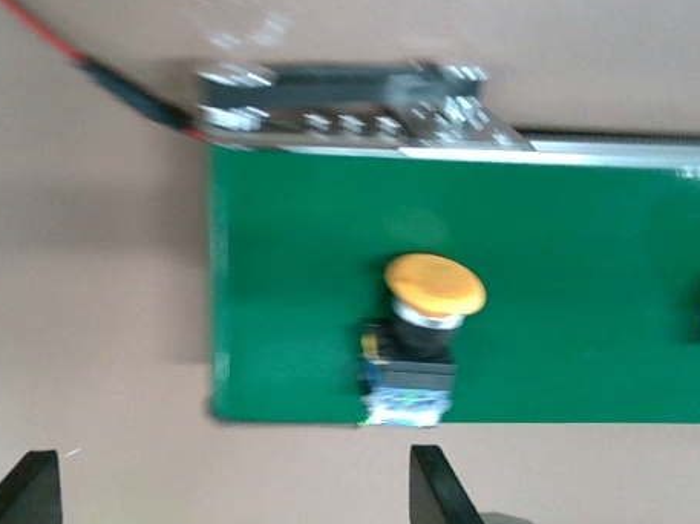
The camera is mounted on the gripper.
What's the hand-relative offset to the yellow button at 432,284, in cm? Positive means right and up and forward. 7.8, 3.3, 9.5
